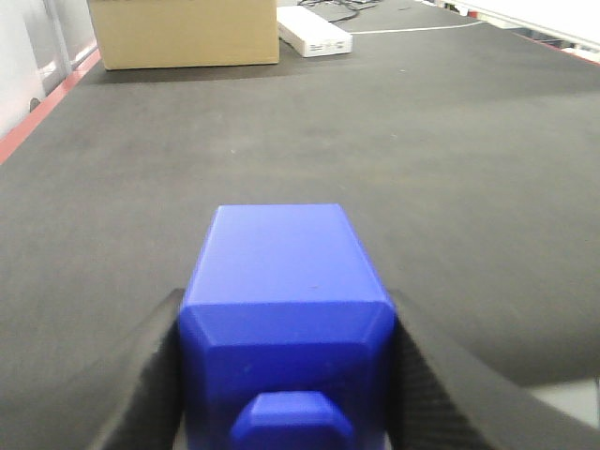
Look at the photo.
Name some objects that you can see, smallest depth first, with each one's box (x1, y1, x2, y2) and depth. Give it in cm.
1. cardboard box: [89, 0, 278, 69], 116.6 cm
2. white power strip: [277, 6, 352, 57], 133.9 cm

